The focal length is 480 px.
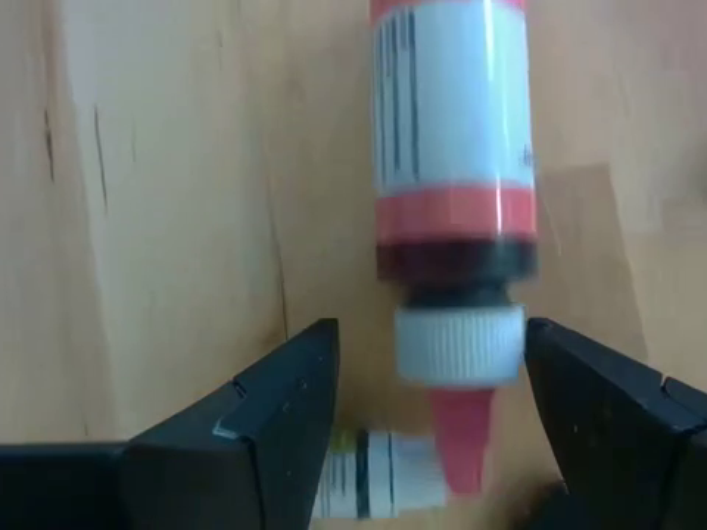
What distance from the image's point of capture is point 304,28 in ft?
0.409

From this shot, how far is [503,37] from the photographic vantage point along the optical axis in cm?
9.1

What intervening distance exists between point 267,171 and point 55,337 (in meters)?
0.065

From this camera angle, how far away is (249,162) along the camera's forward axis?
0.404 feet

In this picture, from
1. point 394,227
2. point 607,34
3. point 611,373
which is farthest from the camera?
point 607,34

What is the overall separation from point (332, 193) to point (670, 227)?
0.087 meters

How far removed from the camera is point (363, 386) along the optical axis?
118 mm

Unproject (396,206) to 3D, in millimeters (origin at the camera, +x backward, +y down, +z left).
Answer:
(-96, -12, -9)

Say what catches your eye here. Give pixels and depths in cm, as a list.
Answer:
- red food-coloring bottle [454,162]: 9.0 cm

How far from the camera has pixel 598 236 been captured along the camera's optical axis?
117 mm

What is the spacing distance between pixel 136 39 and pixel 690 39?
0.144 metres

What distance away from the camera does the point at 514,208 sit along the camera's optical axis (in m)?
0.092

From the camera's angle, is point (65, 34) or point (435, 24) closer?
point (435, 24)

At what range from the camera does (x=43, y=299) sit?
12.4 centimetres

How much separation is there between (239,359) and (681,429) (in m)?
0.094

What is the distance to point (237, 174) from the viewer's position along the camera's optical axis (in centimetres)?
12.3

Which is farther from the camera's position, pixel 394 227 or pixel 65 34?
pixel 65 34

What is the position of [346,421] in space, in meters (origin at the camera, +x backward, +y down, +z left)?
(-0.118, 0.038, 0.001)
